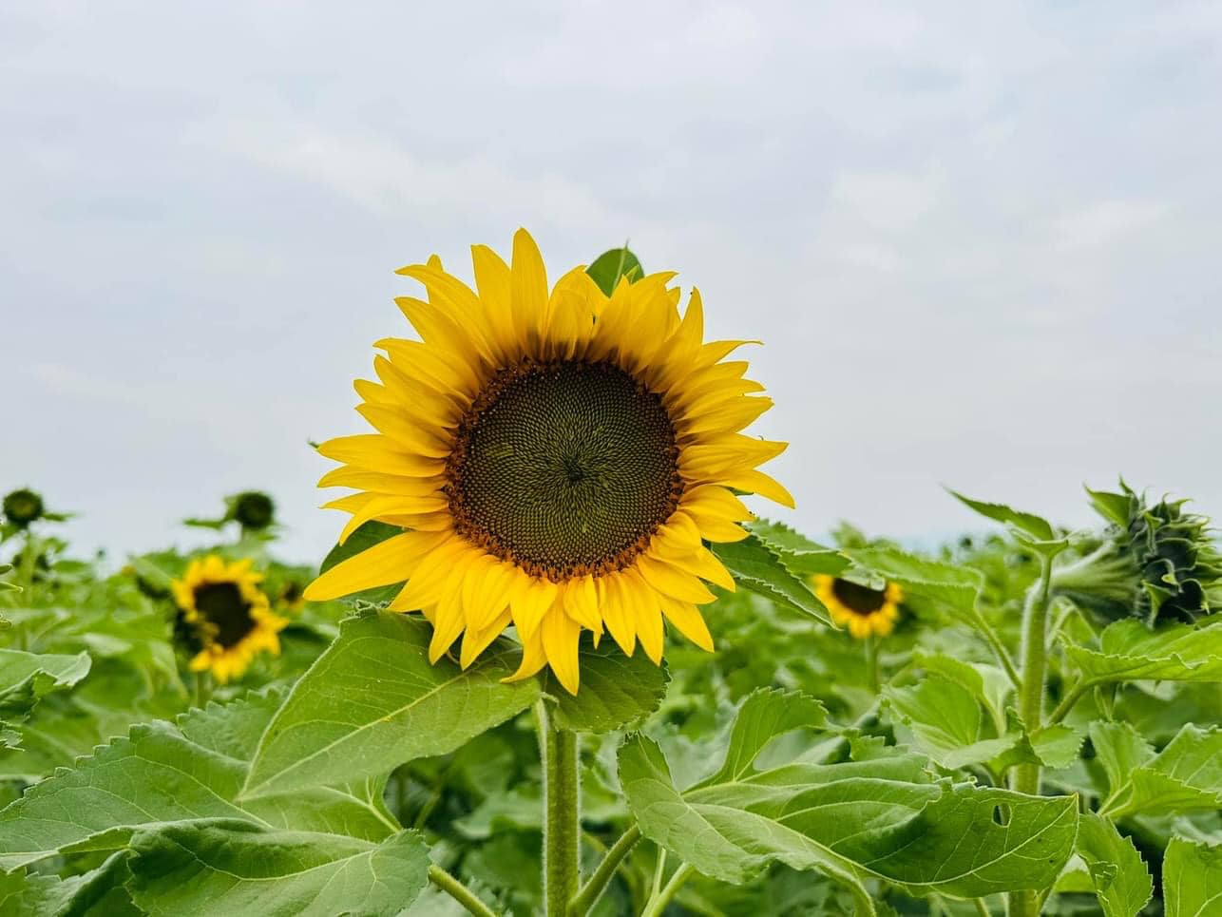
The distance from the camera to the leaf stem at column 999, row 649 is 91.8 cm.
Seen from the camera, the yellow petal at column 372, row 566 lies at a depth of 73.6 cm.
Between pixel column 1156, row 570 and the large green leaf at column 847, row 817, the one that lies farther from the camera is pixel column 1156, row 570.
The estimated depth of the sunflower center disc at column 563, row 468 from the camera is 77.3 cm.
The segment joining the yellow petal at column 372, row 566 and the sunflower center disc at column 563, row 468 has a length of 10.2 cm.
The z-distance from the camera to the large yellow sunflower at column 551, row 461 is 77.4 cm.
